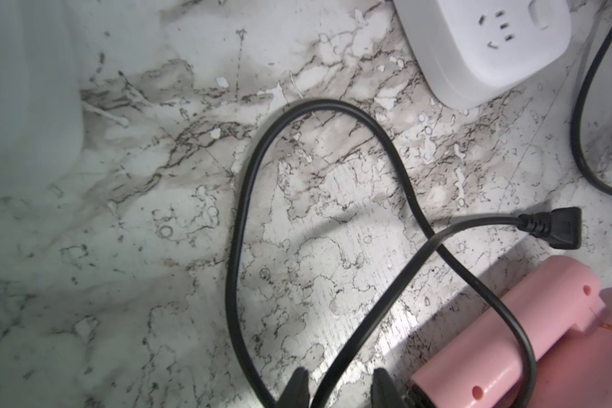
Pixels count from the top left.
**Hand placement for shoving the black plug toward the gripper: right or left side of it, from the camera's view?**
Right.

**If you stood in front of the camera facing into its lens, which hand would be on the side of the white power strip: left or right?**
Left.

